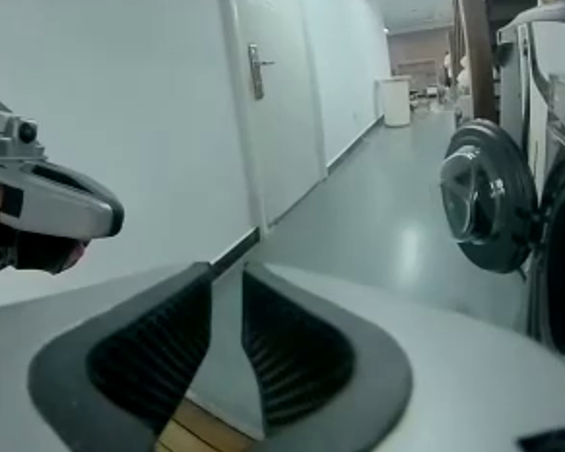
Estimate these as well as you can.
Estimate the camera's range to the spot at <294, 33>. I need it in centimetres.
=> 189.7
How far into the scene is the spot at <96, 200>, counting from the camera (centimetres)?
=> 15.9
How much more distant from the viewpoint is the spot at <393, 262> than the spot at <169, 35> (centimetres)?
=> 54.1
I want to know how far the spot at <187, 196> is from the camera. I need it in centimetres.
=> 124.5
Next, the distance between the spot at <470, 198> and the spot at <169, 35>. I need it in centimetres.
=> 125.1
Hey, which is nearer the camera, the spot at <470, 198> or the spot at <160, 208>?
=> spot at <470, 198>
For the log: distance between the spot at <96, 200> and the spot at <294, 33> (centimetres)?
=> 225.9
